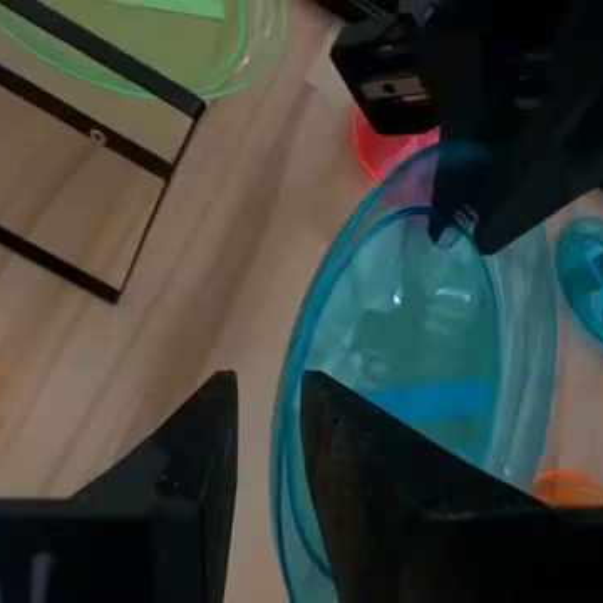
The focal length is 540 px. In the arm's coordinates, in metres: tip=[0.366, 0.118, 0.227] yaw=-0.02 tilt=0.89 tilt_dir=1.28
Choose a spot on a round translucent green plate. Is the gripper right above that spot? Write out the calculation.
Round translucent green plate: pixel (208, 51)
Where the gripper would land: (115, 526)
Offset right in the picture ~ 0.000 m
Offset up in the picture ~ 0.195 m
Picture right, in the arm's axes = (cos(yaw), sin(yaw)) = (cos(-0.02), sin(-0.02)) = (1.000, -0.020)
Picture up, in the arm's axes = (-sin(yaw), cos(yaw)) = (0.020, 1.000)
Move = offset right * picture right + offset up * picture up = 0.000 * (1.000, -0.020) + 0.195 * (0.020, 1.000) = (0.004, 0.195) m
New position = tip + move = (0.366, 0.118) + (0.004, 0.195) = (0.370, 0.313) m
Length of the move = sqrt(0.004**2 + 0.195**2) = 0.195 m
Lined up (within 0.02 m)? 0.195 >= 0.02, so no
